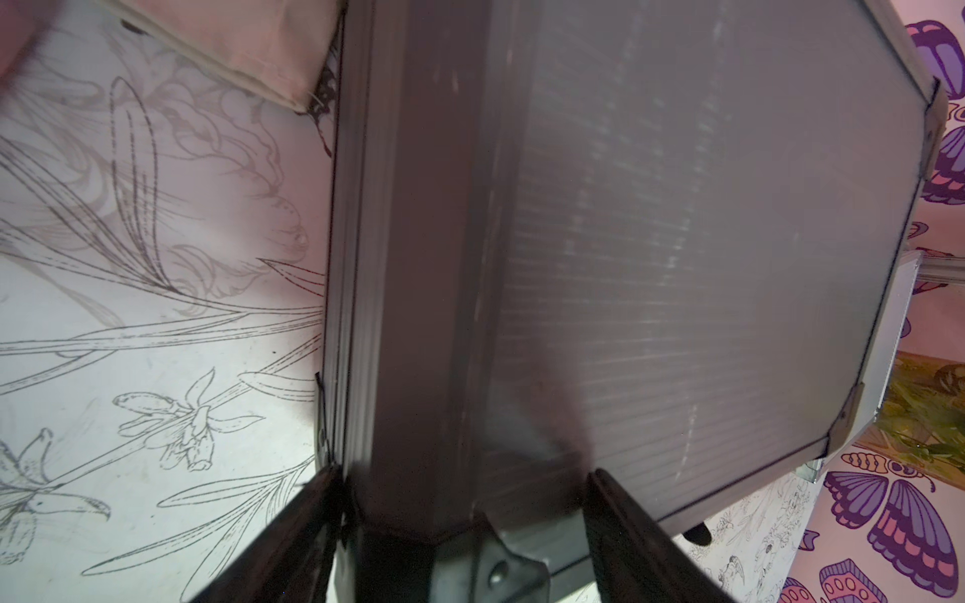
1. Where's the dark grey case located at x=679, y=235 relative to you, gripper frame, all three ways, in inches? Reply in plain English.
The fingertips need to go 2.3 in to the right, 2.4 in up and 1.1 in forward.
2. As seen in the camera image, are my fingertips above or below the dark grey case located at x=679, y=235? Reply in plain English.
In the camera image, the fingertips are below the dark grey case located at x=679, y=235.
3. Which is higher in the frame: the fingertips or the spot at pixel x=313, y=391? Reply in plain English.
The spot at pixel x=313, y=391 is higher in the frame.
